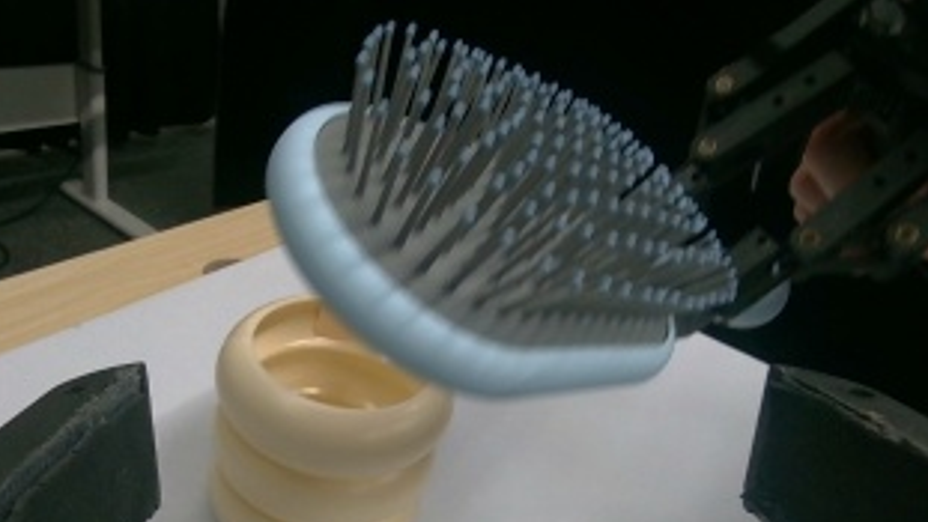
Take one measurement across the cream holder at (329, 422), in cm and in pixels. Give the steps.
True span ~ 9.3 cm
Opposite edges: (219, 406), (425, 478)
Apparent span = sqrt((425 - 219)**2 + (478 - 406)**2) = 218 px
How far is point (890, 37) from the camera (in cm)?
18.1
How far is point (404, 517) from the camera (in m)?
0.304
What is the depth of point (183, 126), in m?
2.341
